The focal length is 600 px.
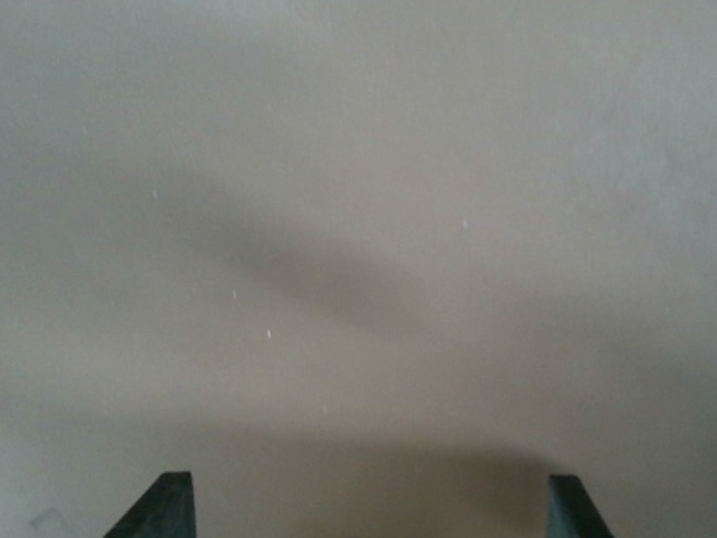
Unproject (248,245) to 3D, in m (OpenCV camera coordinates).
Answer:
(-0.052, -0.011, 0.292)

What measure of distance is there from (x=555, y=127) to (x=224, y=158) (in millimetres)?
151

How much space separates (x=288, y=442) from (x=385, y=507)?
0.063 m

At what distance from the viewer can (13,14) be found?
0.920 ft

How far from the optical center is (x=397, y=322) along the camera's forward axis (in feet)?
0.958

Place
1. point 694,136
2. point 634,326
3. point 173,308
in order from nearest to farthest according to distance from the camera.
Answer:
point 694,136
point 634,326
point 173,308

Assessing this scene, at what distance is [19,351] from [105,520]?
10.5 centimetres

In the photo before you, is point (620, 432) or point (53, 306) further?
point (53, 306)

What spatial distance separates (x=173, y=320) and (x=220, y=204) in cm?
6.4

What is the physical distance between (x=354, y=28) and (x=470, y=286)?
0.417 ft

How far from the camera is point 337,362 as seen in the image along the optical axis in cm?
30.1

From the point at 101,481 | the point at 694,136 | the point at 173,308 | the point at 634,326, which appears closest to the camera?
the point at 694,136

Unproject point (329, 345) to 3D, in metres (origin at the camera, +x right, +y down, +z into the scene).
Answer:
(-0.014, 0.038, 0.299)

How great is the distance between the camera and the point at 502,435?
0.982 feet

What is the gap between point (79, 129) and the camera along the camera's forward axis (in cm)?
28.9

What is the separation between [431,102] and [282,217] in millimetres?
87

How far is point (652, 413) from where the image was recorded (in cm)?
28.7

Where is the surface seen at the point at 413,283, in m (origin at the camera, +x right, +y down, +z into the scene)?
(0.027, 0.007, 0.287)

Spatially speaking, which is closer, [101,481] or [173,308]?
[173,308]

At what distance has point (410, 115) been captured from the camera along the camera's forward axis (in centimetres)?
26.8

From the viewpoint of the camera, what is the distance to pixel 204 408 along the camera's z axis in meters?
0.316

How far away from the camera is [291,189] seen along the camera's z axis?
283 millimetres

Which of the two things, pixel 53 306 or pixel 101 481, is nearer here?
pixel 53 306
